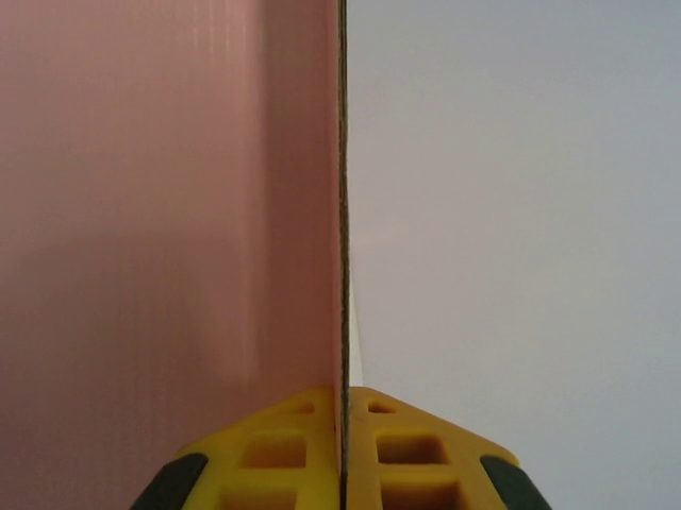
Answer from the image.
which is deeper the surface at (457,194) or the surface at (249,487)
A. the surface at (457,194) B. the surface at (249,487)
A. the surface at (457,194)
